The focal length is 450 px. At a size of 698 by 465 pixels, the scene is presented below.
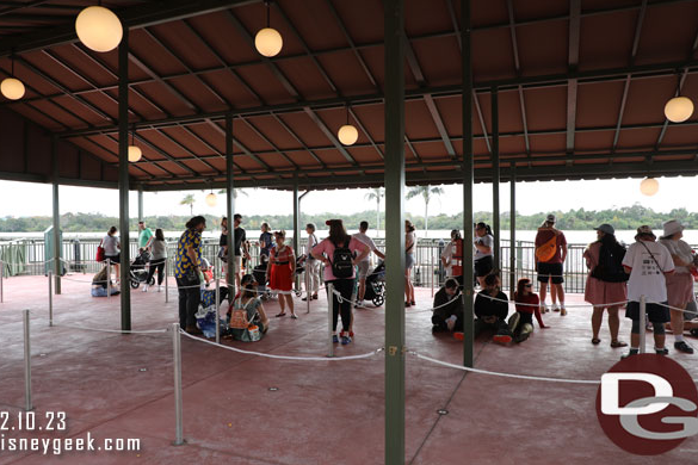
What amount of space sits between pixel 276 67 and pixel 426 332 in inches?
226

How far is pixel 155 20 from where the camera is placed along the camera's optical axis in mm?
7268

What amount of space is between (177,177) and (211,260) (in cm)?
434

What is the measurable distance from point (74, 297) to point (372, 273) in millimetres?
7991

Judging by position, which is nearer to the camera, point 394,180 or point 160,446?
point 394,180

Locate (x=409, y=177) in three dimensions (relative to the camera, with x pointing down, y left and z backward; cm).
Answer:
(-150, -164, -1222)

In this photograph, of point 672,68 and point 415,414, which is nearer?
point 415,414

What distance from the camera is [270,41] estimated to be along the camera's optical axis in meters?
6.27

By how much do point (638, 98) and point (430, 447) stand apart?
26.1ft

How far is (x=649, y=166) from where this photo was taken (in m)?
10.3

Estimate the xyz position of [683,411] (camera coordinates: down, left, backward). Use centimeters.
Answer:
(175, -325, -443)

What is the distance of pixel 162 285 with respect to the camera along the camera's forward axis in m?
14.5

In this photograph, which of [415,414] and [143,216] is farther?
[143,216]

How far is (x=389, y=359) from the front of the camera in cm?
320

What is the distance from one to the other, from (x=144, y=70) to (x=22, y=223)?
89.6ft

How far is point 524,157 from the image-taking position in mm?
10834

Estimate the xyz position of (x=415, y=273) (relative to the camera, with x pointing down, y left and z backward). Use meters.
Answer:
(1.37, -2.23, -15.10)

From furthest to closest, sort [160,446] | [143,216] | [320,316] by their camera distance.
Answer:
[143,216], [320,316], [160,446]

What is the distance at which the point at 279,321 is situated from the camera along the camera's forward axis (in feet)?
29.1

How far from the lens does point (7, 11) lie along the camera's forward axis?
22.9ft

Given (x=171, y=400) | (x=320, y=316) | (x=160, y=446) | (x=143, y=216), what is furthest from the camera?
(x=143, y=216)

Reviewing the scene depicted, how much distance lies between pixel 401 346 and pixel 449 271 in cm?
677

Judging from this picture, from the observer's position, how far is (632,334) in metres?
6.13
